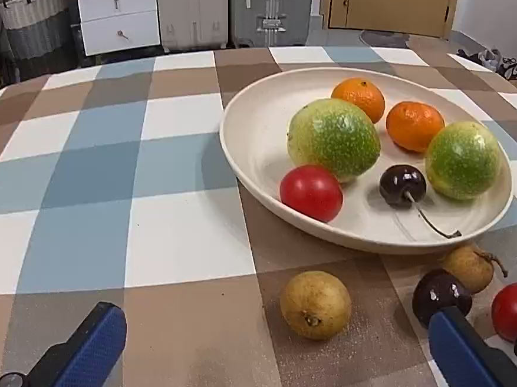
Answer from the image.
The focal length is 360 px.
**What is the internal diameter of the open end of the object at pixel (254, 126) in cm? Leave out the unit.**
18.9

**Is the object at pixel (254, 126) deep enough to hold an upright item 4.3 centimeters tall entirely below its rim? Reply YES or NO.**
NO

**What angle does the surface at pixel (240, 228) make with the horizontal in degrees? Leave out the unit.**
0

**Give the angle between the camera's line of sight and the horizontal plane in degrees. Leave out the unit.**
42

